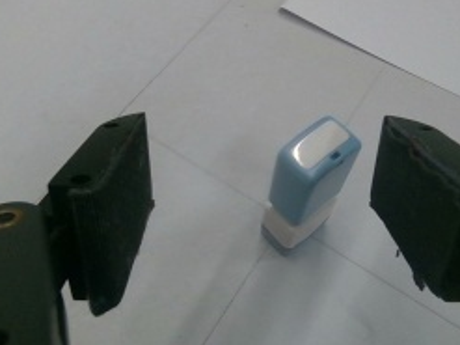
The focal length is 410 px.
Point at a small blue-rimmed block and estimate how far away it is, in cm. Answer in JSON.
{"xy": [317, 159], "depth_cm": 11.2}
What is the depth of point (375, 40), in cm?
21.1
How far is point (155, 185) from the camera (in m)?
0.175
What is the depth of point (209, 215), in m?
0.170
